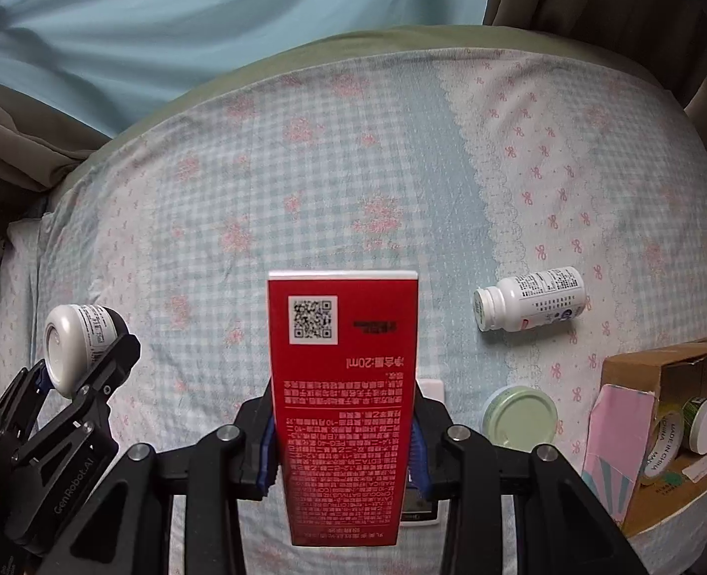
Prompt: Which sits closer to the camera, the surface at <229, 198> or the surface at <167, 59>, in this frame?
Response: Looks like the surface at <229, 198>.

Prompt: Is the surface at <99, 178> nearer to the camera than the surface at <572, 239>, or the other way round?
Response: That's the surface at <572, 239>.

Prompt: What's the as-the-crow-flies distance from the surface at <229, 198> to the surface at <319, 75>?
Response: That's roughly 22.2cm.

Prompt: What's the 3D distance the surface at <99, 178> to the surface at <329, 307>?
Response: approx 65.2cm

